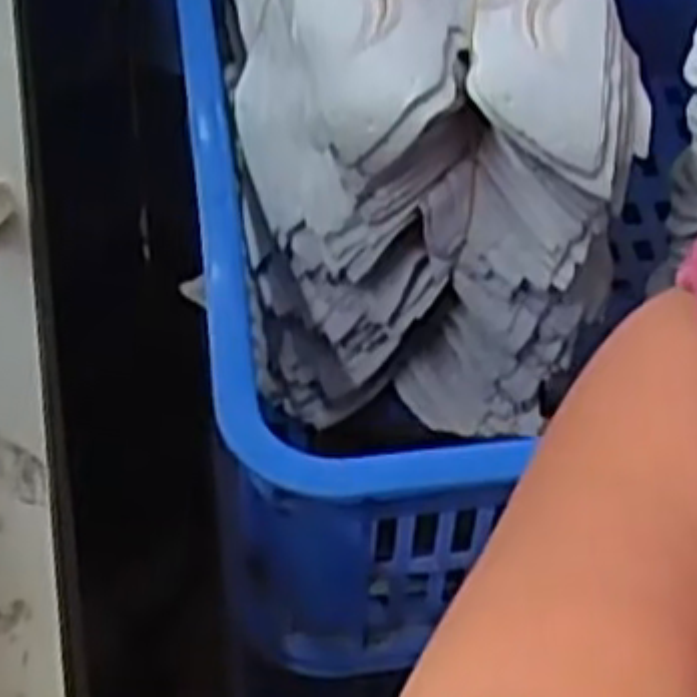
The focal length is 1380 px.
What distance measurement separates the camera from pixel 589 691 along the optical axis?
0.269m

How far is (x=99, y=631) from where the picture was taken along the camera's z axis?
116.4 centimetres

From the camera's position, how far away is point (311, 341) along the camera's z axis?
2.174 feet

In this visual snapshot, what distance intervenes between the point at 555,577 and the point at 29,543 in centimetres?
20.6

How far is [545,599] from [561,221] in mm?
339

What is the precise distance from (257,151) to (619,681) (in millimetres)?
400

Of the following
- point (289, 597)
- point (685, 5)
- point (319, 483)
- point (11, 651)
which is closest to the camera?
point (11, 651)

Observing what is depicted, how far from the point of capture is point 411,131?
54.5cm

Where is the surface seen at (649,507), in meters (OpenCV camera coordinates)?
(0.071, 0.037, 0.321)

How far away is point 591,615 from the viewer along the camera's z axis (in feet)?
0.944

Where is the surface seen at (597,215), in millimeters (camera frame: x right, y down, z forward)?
(111, -59, 606)

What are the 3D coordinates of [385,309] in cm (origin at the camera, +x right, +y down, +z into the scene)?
(1.7, -1.8, 64.3)

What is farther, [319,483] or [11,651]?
[319,483]

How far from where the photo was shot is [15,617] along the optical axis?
0.429 m

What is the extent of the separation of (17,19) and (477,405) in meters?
0.286

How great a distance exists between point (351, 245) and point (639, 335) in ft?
0.761

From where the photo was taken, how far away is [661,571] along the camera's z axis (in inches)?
11.80

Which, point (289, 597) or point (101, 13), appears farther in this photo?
point (101, 13)

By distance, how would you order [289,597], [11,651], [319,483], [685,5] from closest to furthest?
[11,651]
[319,483]
[289,597]
[685,5]

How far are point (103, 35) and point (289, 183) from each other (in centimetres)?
33.4

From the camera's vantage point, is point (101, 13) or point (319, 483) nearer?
point (319, 483)

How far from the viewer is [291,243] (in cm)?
62.1

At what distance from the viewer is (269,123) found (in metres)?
0.625
